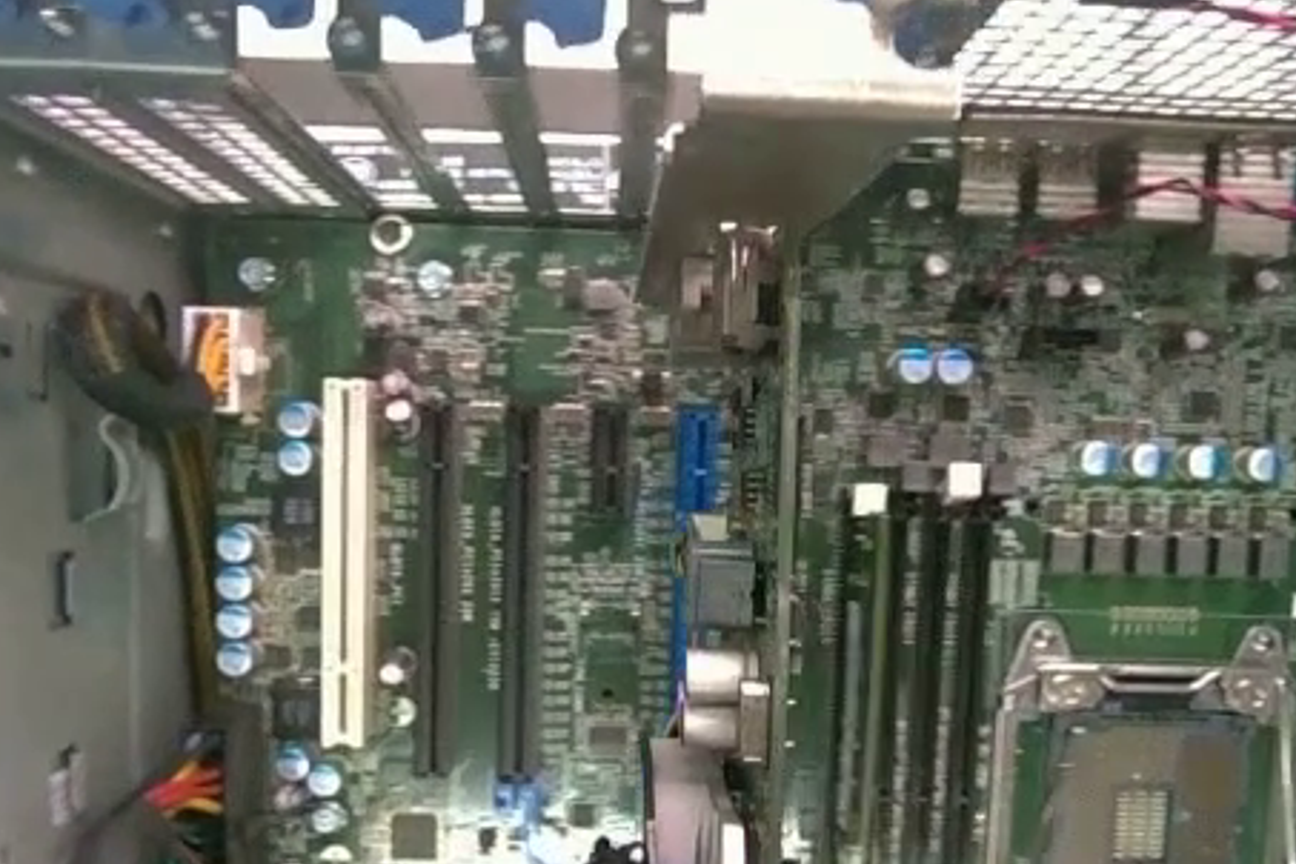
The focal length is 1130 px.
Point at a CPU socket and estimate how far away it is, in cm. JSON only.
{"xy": [1148, 822], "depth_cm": 28.2}
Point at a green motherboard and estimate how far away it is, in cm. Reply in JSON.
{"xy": [473, 565], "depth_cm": 27.3}
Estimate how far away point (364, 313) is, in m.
0.264
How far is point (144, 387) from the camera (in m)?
0.209
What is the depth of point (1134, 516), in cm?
27.6
